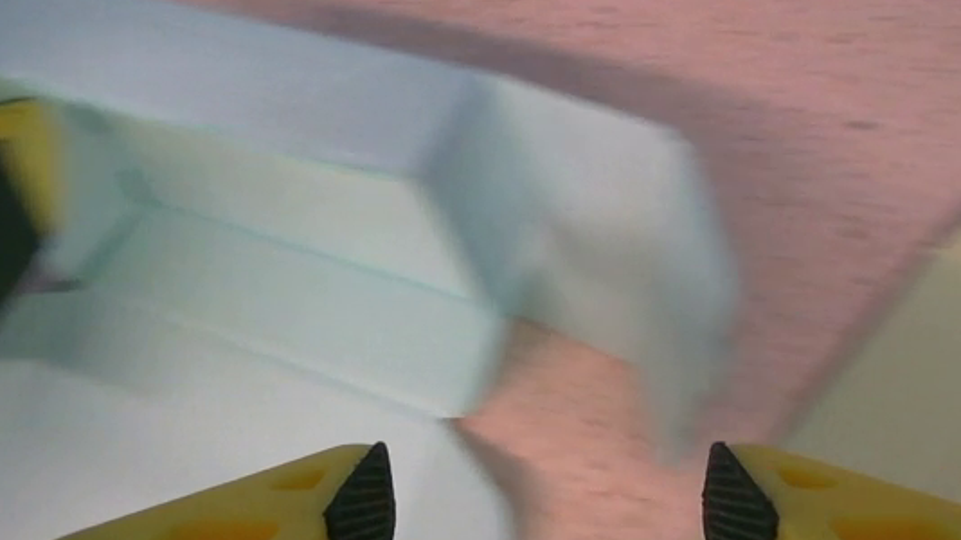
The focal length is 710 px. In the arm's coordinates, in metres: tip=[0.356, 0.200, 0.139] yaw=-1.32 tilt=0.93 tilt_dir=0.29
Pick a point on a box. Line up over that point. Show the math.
Box: at (582, 229)
Going straight down, the gripper lands at: (573, 529)
Gap right in the image ≈ 0.006 m
Gap up in the image ≈ 0.072 m
Image right, in the arm's axes = (cos(yaw), sin(yaw)) = (cos(-1.32), sin(-1.32)) = (0.248, -0.969)
Image up, in the arm's axes = (-sin(yaw), cos(yaw)) = (0.969, 0.248)
Move = gap right × image right + gap up × image up = 0.006 × (0.248, -0.969) + 0.072 × (0.969, 0.248) = (0.071, 0.012) m
Goal = tip + move = (0.356, 0.200) + (0.071, 0.012) = (0.427, 0.212) m
Distance to move = √(0.071² + 0.012²) = 0.072 m
Already lined up (within 0.02 m)? 0.072 ≥ 0.02, so no
